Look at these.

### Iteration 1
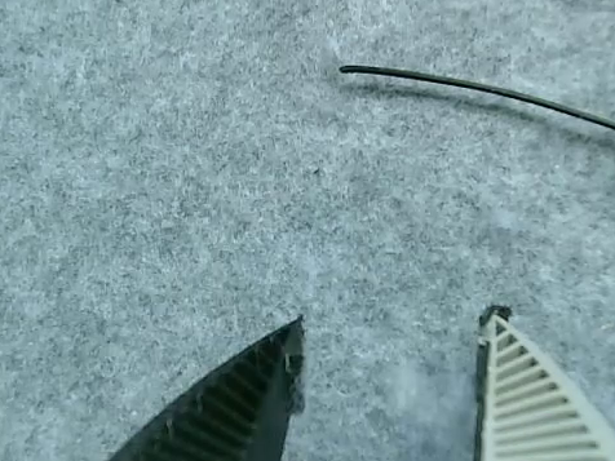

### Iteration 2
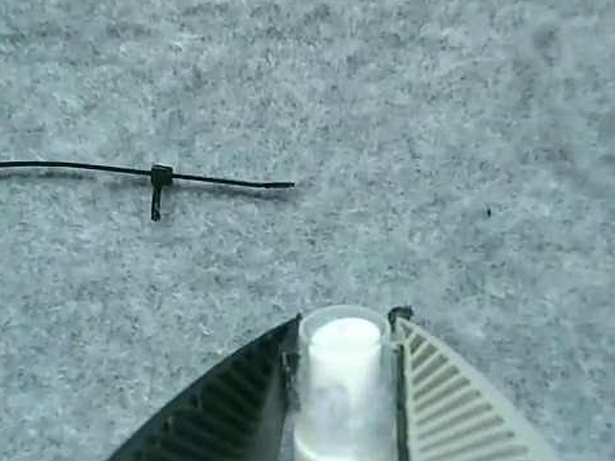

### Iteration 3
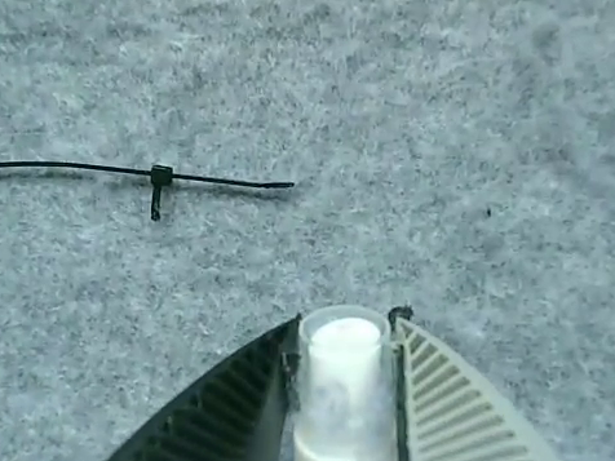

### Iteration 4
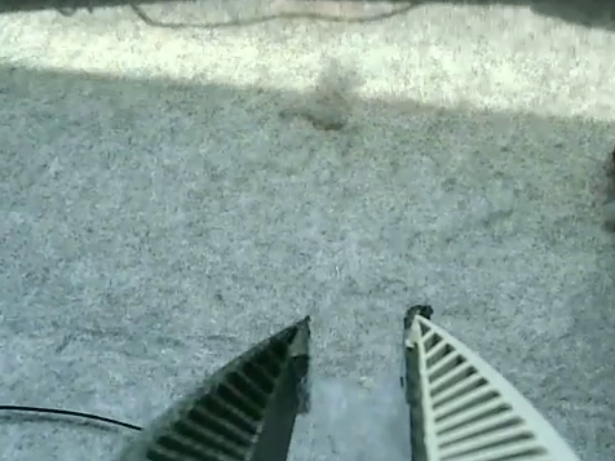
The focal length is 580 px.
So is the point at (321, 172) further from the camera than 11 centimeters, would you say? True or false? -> True.
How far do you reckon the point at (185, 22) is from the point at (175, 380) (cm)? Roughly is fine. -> 19 centimeters.
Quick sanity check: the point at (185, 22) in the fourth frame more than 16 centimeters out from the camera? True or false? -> True.
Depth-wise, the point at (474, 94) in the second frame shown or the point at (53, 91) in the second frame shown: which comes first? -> The point at (474, 94) in the second frame shown.
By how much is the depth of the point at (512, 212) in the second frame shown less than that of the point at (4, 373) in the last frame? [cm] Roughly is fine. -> 11 centimeters.
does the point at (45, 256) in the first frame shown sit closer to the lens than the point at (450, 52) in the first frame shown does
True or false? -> False.
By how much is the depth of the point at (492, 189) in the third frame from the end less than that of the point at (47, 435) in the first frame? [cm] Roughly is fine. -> 4 centimeters.
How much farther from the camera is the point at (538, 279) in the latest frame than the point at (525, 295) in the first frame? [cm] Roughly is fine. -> 10 centimeters.
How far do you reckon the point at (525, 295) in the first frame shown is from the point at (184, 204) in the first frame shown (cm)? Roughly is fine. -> 10 centimeters.
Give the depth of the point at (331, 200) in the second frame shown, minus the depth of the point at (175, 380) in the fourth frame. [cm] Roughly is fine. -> -9 centimeters.
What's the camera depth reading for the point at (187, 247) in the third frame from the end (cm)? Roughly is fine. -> 15 centimeters.
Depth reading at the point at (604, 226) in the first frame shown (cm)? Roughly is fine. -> 13 centimeters.
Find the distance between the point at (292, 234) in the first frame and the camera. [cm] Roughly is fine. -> 16 centimeters.
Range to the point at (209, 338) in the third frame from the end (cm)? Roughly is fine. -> 15 centimeters.
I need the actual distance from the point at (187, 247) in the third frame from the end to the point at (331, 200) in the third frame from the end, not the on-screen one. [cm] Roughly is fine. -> 4 centimeters.
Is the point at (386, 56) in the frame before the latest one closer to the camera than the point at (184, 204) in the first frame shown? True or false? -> True.
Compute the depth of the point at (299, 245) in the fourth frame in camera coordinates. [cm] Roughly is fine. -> 25 centimeters.
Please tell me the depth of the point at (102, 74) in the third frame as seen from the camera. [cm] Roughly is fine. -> 16 centimeters.
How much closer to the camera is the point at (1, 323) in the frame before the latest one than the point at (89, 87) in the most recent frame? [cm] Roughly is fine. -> 14 centimeters.
